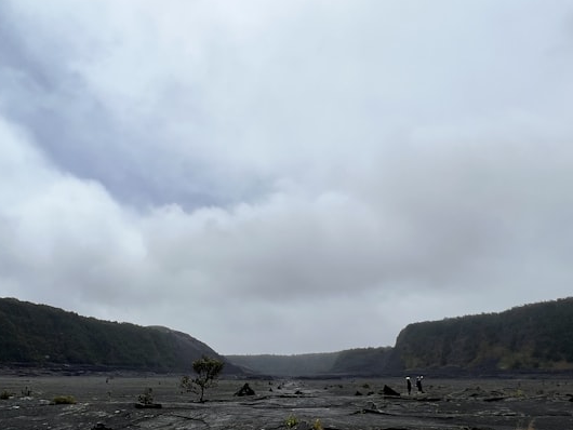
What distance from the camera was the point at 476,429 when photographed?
16.5 meters

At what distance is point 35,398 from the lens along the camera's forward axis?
28.8 metres

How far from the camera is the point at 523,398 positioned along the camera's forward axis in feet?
108

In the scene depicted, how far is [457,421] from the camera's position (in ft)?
64.4

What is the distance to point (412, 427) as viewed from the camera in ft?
55.9

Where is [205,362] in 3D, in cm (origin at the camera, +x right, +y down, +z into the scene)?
(-494, 915, 3035)

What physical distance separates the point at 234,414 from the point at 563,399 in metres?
22.9

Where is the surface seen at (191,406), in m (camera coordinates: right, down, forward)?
(-4.64, 9.48, 24.01)

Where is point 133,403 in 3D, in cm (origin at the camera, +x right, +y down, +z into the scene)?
(-766, 952, 2445)

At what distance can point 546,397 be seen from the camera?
112ft

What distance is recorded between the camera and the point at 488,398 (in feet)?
110

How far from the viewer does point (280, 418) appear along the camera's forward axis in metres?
18.7

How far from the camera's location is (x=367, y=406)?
25.3 metres
